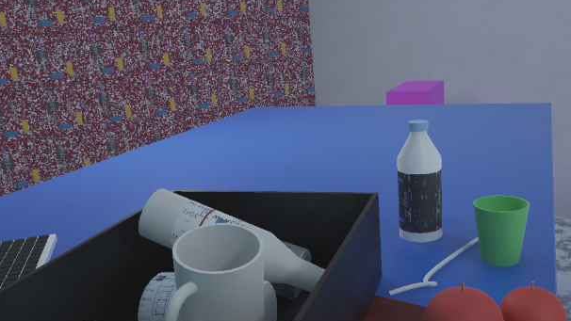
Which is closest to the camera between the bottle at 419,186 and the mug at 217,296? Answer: It's the mug.
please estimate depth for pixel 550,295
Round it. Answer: The depth is 57 centimeters.
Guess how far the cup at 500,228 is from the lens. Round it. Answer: 76 centimeters, roughly.
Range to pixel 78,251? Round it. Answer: Looks like 65 centimeters.
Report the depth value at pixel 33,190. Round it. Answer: Estimated at 142 centimeters.
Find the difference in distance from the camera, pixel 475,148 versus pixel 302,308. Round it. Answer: Pixel 475,148 sits 100 centimeters further back.
